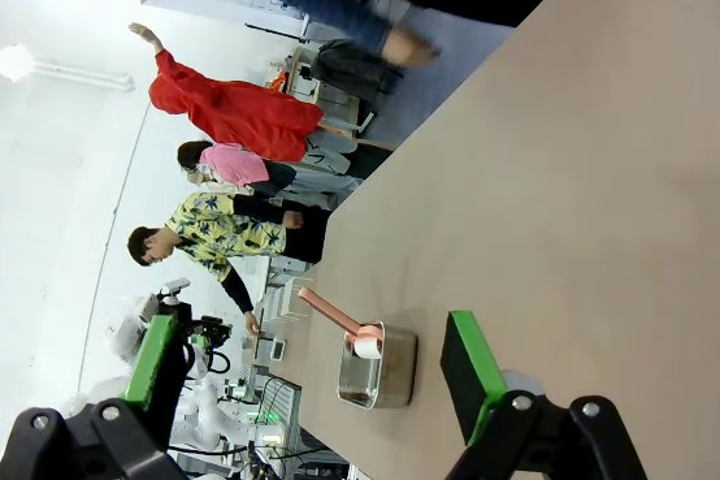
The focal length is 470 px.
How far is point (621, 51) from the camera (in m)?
0.351
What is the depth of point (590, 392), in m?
0.309
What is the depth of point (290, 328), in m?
2.374
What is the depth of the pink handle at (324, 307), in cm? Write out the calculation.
Physical span ≈ 11.2 cm
Endpoints: (299, 290), (358, 331)
Span in pixels = sqrt((358 - 299)^2 + (331 - 290)^2) = 72 px
Depth = focal length * physical span / span in pixels = 470 * 11.2 / 72 = 73.1 cm
